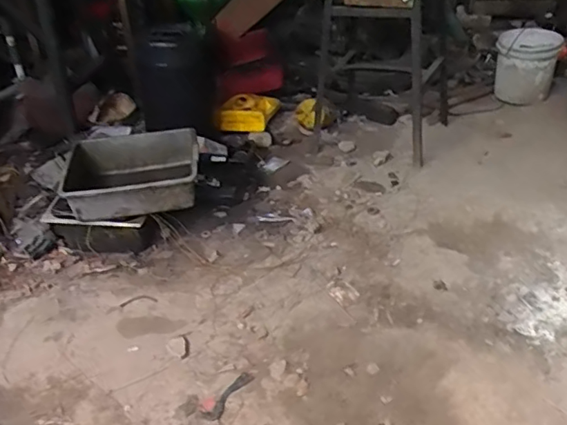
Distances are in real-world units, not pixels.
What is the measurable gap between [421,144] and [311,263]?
2.396 ft

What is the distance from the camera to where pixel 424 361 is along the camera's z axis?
1.25 metres

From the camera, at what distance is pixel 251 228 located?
69.52 inches

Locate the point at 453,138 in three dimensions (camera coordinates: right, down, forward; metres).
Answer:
(0.681, -0.298, 2.168)

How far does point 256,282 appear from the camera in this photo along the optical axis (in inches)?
61.82

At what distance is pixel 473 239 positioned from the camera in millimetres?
1645

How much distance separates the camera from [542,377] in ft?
3.89

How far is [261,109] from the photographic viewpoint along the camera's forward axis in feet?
7.77

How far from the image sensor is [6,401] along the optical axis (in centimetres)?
124.5

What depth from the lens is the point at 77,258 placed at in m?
1.69

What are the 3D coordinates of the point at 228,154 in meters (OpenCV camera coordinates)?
(-0.207, -0.221, 2.050)

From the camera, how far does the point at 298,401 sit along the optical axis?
3.908ft

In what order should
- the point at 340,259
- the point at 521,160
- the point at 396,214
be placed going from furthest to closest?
1. the point at 521,160
2. the point at 396,214
3. the point at 340,259

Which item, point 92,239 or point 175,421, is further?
point 92,239

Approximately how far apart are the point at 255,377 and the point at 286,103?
63.71 inches

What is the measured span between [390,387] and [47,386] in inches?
31.55

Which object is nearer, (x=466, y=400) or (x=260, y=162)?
(x=466, y=400)

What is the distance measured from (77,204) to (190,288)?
401 mm

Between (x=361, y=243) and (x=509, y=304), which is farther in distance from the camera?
(x=361, y=243)

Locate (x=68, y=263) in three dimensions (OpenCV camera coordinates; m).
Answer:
(-0.674, 0.159, 1.691)

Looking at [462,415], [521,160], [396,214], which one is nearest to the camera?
[462,415]

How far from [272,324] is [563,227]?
936 millimetres

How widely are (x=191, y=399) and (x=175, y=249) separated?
1.889 ft
